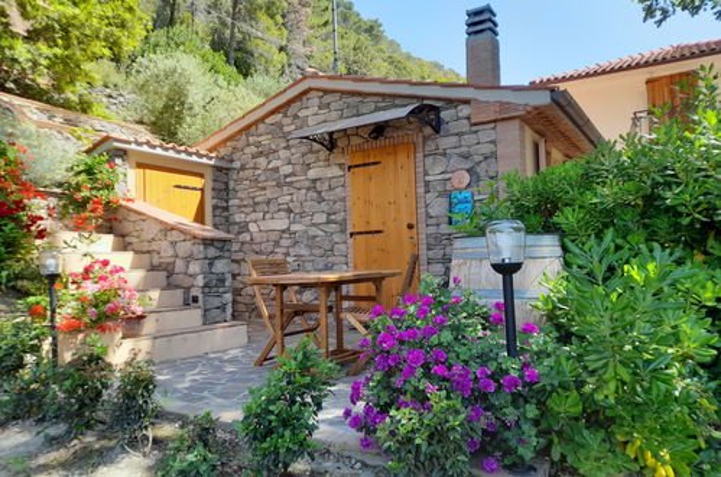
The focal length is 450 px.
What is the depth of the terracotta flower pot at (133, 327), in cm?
403.5
